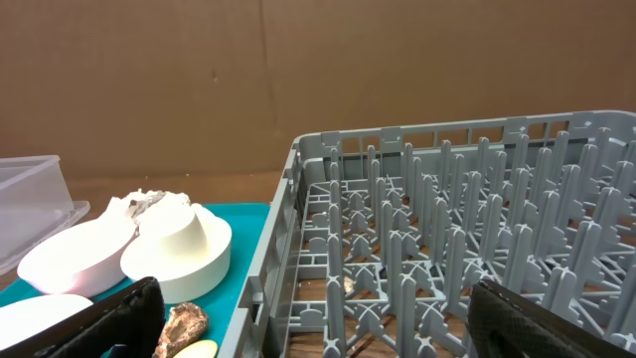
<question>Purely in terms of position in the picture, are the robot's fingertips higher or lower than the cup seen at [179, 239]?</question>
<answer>Lower.</answer>
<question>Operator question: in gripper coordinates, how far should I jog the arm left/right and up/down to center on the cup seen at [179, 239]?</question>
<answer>Left 14.0 cm and down 12.2 cm.</answer>
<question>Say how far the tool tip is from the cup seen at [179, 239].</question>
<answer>27.3 cm.</answer>
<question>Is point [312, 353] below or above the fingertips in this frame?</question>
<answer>Below.</answer>
